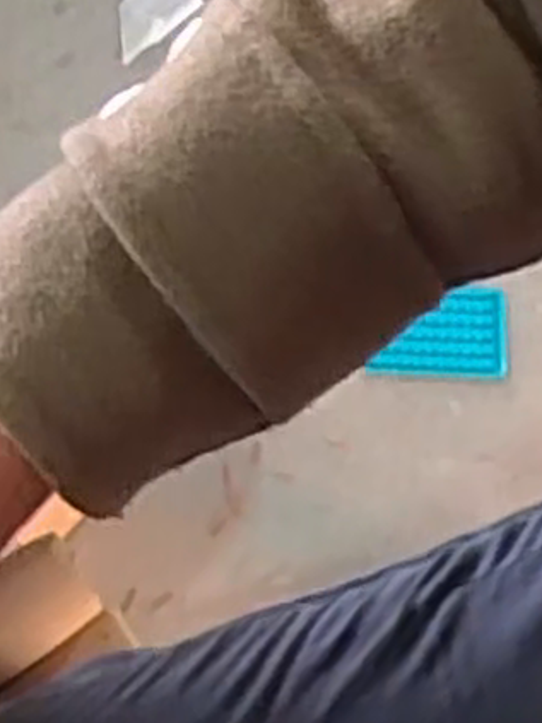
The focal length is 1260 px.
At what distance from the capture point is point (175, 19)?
1.334 m

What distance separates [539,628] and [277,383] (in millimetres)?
143

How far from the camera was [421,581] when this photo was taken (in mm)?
413

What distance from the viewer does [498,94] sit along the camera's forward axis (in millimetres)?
287

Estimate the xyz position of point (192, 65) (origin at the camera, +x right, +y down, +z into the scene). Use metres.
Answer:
(-0.018, -0.066, 0.278)

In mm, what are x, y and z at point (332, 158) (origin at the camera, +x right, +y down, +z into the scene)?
(13, -44, 271)

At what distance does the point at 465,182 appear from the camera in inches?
11.32

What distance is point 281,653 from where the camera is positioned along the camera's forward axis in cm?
39.3

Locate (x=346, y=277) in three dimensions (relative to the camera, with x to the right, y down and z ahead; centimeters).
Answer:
(1.7, -1.9, 28.6)

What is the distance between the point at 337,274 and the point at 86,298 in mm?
56

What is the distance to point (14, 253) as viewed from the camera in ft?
0.906

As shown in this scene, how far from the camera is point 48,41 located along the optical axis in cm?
139.4

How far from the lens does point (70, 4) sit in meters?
1.417

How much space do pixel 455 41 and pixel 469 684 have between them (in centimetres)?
19.5

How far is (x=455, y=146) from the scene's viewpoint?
286mm

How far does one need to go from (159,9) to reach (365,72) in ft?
3.612
